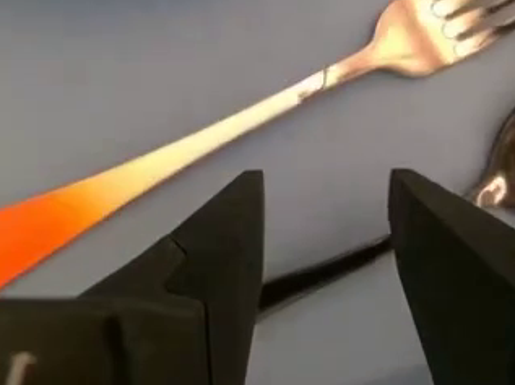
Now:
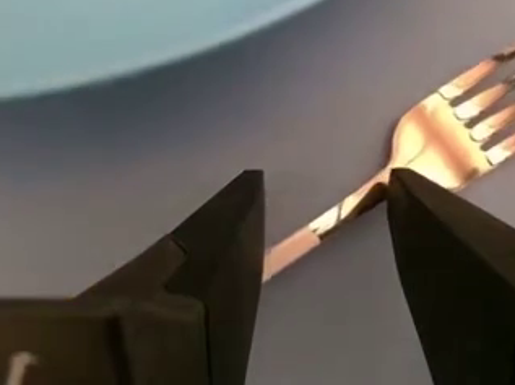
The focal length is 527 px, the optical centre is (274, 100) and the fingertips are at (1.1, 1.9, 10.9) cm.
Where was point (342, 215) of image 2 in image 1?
[327, 82]
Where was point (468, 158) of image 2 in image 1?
[439, 50]
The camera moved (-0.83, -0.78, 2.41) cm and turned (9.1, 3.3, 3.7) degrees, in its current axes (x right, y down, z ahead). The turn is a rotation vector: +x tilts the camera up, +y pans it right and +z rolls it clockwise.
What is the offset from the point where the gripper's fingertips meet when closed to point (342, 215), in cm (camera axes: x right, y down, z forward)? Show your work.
Same point in image 1: (327, 82)
Lens distortion: small
Without the rotation = (327, 82) rotated by (-9.1, -3.3, -3.7) degrees = (298, 163)
Disparity in y = 163 - 215 = -52 px
Pixels from centre = 163 - 100 = 63 px
Depth = (focal length * move down - pixels from centre * move ahead) / disparity = (527 * (-0.78) - 63 * 2.41) / (-52) = (-411.06 - 151.83) / (-52) = -562.89 / (-52) = 10.8 cm
Right of the camera = (x - centre x) * depth / focal length = (342 - 274) * 10.8 / 527 = 1.4 cm
Down from the camera = (y - centre y) * depth / focal length = (215 - 100) * 10.8 / 527 = 2.4 cm
From the fingertips = (right, down, depth) - fingertips = (1.4, 2.4, 10.8) - (1.1, 1.9, 10.9) = (0.3, 0.5, -0.1) cm
Between the fingers? yes
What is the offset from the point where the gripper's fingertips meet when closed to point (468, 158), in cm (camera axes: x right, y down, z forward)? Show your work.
Same point in image 1: (439, 50)
Lens distortion: small
Without the rotation = (439, 50) rotated by (-9.1, -3.3, -3.7) degrees = (405, 125)
Disparity in x = 405 - 468 = -63 px
Pixels from centre = 405 - 274 = 131 px
Depth = (focal length * move right - pixels from centre * move ahead) / disparity = (527 * (-0.83) - 131 * 2.41) / (-63) = (-437.41 - 315.71) / (-63) = -753.12 / (-63) = 12.0 cm
Right of the camera = (x - centre x) * depth / focal length = (468 - 274) * 12.0 / 527 = 4.4 cm
Down from the camera = (y - centre y) * depth / focal length = (158 - 100) * 12.0 / 527 = 1.3 cm
From the fingertips = (right, down, depth) - fingertips = (4.4, 1.3, 12.0) - (1.1, 1.9, 10.9) = (3.3, -0.6, 1.1) cm
Between the fingers? maybe
